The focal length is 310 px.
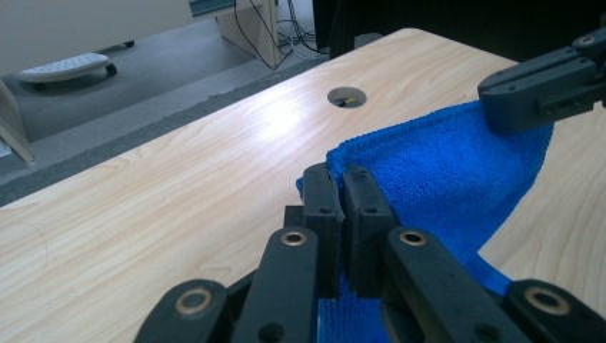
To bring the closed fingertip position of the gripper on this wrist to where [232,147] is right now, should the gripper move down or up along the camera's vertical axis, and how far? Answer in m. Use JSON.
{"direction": "up", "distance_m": 0.032}

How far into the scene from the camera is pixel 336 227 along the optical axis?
0.255 ft

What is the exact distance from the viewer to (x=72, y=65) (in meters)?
1.466

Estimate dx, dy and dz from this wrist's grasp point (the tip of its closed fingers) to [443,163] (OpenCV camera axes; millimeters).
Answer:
(46, -11, 10)

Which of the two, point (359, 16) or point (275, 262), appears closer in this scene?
point (275, 262)

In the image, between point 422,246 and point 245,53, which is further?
point 245,53

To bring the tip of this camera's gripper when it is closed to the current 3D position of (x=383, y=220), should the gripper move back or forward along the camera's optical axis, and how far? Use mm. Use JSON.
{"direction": "back", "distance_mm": 39}

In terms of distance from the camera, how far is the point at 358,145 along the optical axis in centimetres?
10.7

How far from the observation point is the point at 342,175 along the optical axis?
0.325 feet

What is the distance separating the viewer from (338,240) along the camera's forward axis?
78 millimetres

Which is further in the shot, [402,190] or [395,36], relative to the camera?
[395,36]

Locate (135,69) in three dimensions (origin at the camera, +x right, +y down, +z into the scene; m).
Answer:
(-0.896, -0.544, 1.638)

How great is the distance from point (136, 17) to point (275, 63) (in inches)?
27.14

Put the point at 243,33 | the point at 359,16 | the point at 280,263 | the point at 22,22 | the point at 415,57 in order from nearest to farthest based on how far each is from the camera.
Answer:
1. the point at 280,263
2. the point at 415,57
3. the point at 22,22
4. the point at 359,16
5. the point at 243,33

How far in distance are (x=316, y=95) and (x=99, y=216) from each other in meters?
0.270

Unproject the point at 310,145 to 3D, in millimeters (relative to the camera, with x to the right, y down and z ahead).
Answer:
(8, -28, 329)

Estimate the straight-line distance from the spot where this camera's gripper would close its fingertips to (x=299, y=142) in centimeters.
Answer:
22.3

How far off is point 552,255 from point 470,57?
1.083 feet

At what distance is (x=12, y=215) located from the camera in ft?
0.889

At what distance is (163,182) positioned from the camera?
0.970 feet

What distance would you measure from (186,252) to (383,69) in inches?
13.91

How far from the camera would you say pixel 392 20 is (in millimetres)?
1361

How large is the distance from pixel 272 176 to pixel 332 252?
22.3 centimetres

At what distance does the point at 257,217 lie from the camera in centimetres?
26.5

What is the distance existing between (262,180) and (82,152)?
48.12 inches

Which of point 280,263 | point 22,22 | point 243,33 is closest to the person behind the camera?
point 280,263

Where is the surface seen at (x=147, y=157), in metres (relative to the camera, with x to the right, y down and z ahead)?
(-0.161, -0.014, 0.319)
